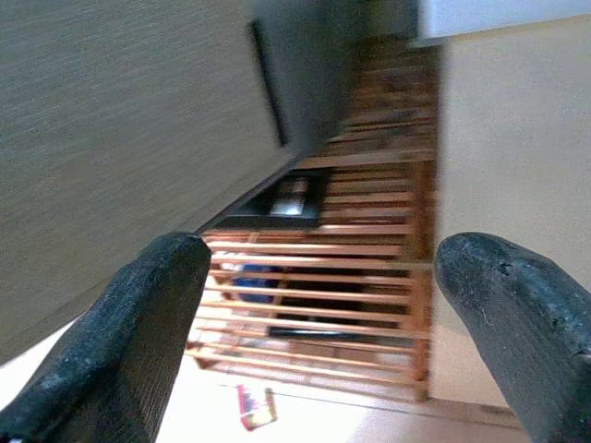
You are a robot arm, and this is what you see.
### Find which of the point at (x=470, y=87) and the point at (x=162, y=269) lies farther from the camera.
It would be the point at (x=470, y=87).

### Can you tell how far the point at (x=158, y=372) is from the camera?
Around 7.2 cm.

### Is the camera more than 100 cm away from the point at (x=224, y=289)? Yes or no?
no

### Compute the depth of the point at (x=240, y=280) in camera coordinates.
85.0 cm.

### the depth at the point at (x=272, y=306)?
Maybe 81.7 cm.

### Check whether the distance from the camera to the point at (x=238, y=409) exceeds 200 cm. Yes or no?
no

